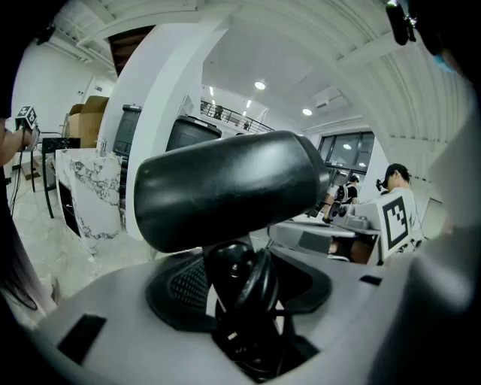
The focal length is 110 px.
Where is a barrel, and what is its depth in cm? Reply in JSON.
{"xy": [225, 188], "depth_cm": 7.6}
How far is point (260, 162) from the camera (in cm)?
8.0
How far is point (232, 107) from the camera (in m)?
5.506
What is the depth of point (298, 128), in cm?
590.4
